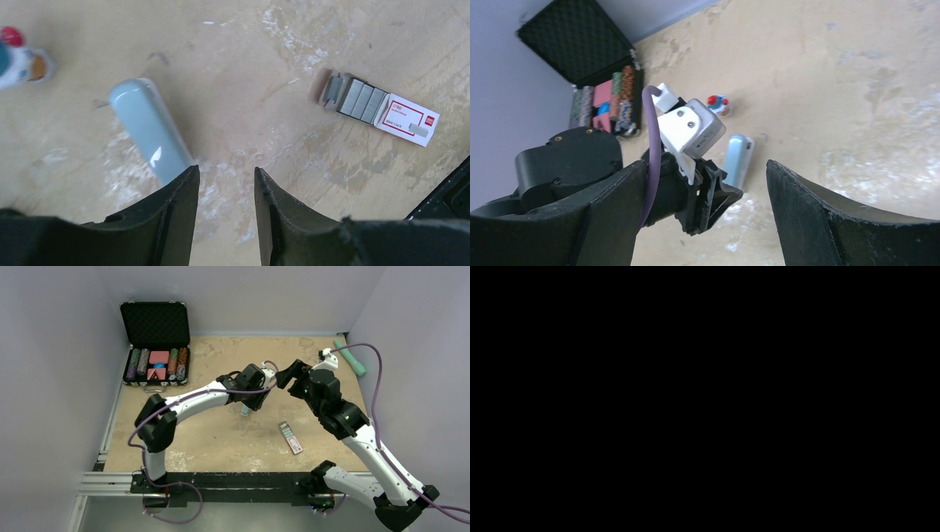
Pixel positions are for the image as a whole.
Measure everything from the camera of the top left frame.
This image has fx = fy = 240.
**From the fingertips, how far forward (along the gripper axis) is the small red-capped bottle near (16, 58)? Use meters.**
0.065 m

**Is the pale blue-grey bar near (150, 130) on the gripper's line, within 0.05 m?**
nope

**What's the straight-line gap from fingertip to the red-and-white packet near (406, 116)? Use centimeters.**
22.1 cm

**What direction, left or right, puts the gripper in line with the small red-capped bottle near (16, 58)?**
left

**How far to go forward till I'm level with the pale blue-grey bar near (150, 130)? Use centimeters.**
4.5 cm

